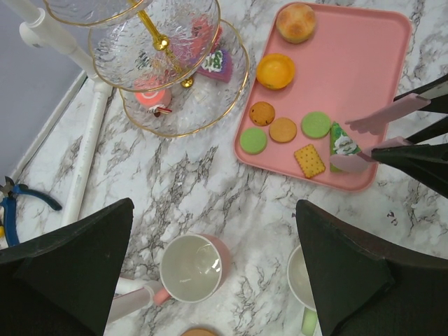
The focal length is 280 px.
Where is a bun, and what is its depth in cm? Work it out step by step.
Position in the image: (295, 21)
Endpoints: (280, 34), (314, 11)
Size in pixels = √((314 - 280)² + (34 - 11)²) = 41 px
Actual size ≈ 6.5 cm
Depth = focal length × actual size / size in pixels = 280 × 6.5 / 41 = 44.4 cm
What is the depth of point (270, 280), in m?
0.41
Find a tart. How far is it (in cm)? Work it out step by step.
Position in the image: (275, 70)
Endpoints: (257, 71), (295, 71)
Size in pixels = 295 - 257 = 38 px
Actual size ≈ 6.2 cm
Depth = focal length × actual size / size in pixels = 280 × 6.2 / 38 = 45.7 cm
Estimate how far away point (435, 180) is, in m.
0.24
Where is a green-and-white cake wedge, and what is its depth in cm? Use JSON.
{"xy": [341, 143], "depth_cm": 39.5}
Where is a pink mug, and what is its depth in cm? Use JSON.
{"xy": [192, 267], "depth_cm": 41.3}
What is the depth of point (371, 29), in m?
0.45
